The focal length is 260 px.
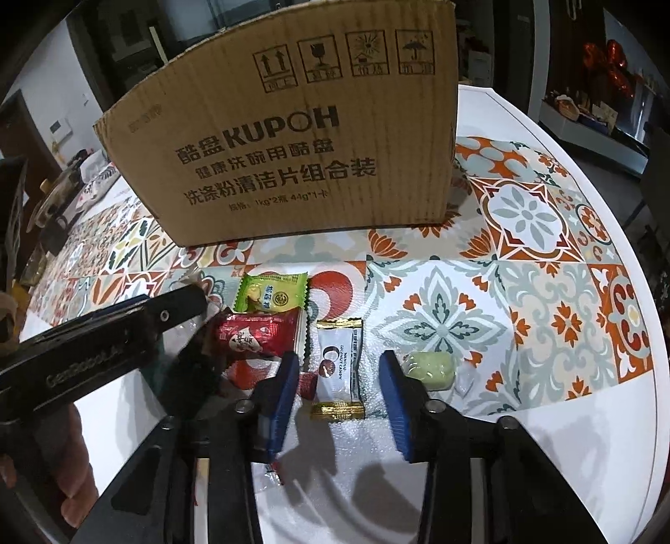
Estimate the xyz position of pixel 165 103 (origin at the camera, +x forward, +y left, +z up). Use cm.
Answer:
(9.1, 9.7, 10.3)

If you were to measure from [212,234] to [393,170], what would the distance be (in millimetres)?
152

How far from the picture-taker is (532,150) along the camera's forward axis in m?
0.221

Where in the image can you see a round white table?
[586, 439]

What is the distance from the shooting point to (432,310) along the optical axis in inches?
5.70

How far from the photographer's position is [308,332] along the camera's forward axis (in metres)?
0.153

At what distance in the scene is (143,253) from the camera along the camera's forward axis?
23.8cm

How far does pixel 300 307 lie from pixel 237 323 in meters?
0.039

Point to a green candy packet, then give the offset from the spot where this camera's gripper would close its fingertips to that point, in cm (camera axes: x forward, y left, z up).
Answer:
(272,292), offset (2.9, 4.3, 3.4)

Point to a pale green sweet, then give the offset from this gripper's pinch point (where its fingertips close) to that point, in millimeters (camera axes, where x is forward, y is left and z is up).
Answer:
(431,368), offset (-10, -45, -3)

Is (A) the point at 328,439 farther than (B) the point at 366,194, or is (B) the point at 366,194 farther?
(B) the point at 366,194

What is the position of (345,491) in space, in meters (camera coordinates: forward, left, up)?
(0.101, -0.003, -0.103)

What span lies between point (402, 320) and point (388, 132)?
10.5 centimetres

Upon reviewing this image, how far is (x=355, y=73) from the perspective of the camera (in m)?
0.087

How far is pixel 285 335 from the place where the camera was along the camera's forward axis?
0.139 m

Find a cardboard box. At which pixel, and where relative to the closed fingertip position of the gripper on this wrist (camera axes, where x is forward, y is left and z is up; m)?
(293, 138), offset (-0.008, 0.026, 0.117)

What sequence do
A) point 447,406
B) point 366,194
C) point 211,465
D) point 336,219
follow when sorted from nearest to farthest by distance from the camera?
point 211,465 → point 447,406 → point 366,194 → point 336,219

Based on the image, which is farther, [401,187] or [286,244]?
[286,244]

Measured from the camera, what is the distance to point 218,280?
188 millimetres

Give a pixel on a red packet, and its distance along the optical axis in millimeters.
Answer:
[260,334], 135 millimeters

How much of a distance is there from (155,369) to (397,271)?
182mm

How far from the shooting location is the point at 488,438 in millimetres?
63
